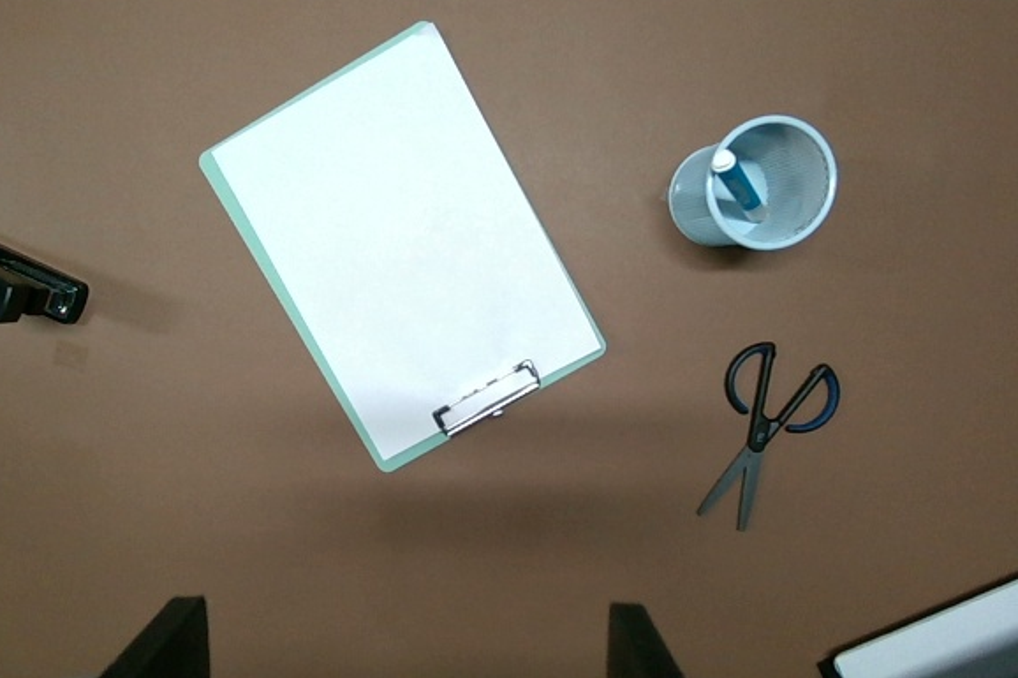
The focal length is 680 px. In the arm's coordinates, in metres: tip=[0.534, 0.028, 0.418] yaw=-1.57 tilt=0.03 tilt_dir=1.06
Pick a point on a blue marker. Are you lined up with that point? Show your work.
Blue marker: at (726, 166)
Where the gripper would land: (454, 391)
Offset right in the image ~ 0.184 m
Offset up in the image ~ 0.164 m
Image right, in the arm's axes = (cos(yaw), sin(yaw)) = (cos(-1.57), sin(-1.57)) = (0.001, -1.000)
Image up, in the arm's axes = (-sin(yaw), cos(yaw)) = (1.000, 0.001)
Move = offset right * image right + offset up * image up = 0.184 * (0.001, -1.000) + 0.164 * (1.000, 0.001) = (0.164, -0.184) m
Goal = tip + move = (0.534, 0.028) + (0.164, -0.184) = (0.698, -0.156) m
Distance to move = sqrt(0.164**2 + (-0.184)**2) = 0.246 m
Lined up (within 0.02 m)? 0.246 >= 0.02, so no
